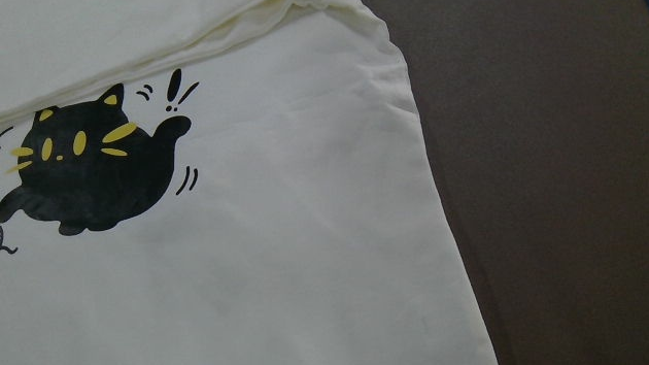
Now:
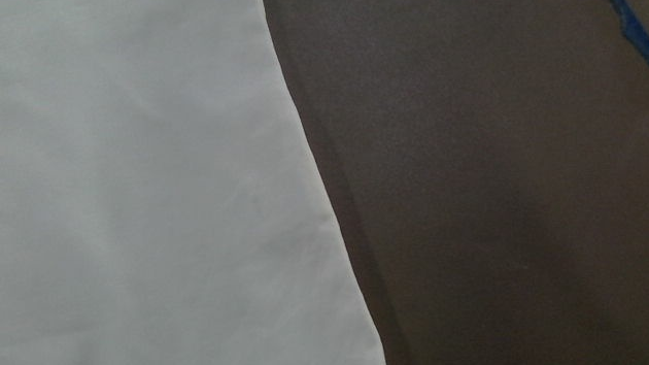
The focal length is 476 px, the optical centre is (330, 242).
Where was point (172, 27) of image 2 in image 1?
[348, 156]
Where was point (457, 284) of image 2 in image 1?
out of view
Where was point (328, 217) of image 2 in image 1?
[484, 341]
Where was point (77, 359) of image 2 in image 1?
out of view
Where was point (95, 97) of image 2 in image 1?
[288, 215]
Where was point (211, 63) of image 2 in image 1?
[382, 193]
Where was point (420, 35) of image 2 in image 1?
[562, 180]
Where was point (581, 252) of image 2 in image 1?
out of view
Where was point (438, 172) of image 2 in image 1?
[576, 308]
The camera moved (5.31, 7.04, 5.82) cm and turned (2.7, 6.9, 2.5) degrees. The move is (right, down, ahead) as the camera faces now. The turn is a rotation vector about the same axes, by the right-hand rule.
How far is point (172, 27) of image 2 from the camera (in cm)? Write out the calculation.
Same point in image 1: (348, 156)
Lens distortion: small
Corrected for the turn = (348, 156) rotated by (-2.7, -6.9, -2.5) degrees = (287, 179)
Parallax in y = 179 − 27 = 152 px
Pixels from centre = 179 − 242 = -63 px
Depth = (focal length × move down − pixels from centre × move ahead) / parallax = (476 × 7.04 − (-63) × 5.82) / 152 = (3351.04 − (-366.66)) / 152 = 3717.7 / 152 = 24.5 cm
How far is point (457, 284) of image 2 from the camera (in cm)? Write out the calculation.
Same point in image 1: out of view, so can't triangulate
Estimated depth ≈ 18.4 cm
